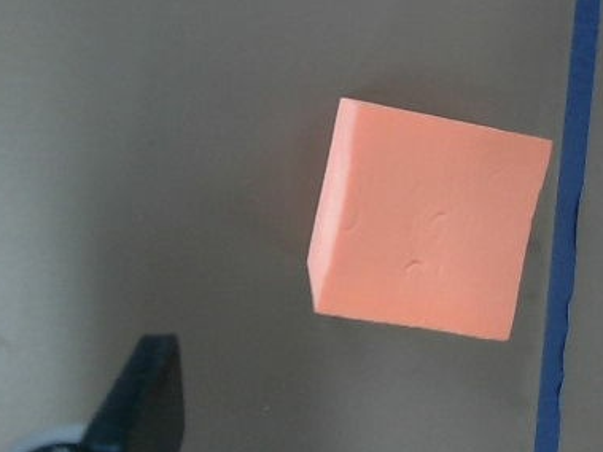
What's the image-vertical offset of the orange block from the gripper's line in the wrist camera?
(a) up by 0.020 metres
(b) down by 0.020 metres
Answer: a
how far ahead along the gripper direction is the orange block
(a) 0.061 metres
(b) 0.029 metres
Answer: a
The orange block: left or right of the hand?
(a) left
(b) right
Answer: b
